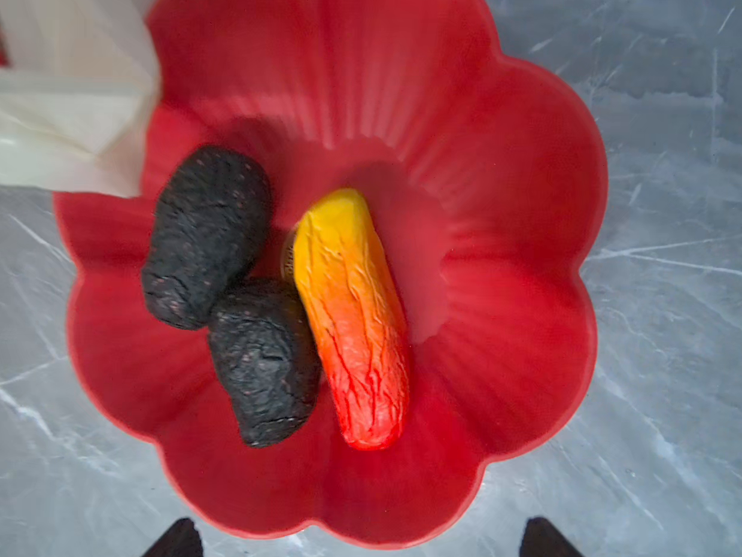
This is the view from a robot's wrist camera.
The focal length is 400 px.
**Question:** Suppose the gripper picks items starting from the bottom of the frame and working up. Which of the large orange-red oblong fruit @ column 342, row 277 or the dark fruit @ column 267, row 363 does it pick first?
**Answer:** The dark fruit

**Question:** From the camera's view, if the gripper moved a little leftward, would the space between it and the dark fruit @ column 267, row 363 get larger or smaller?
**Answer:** Smaller

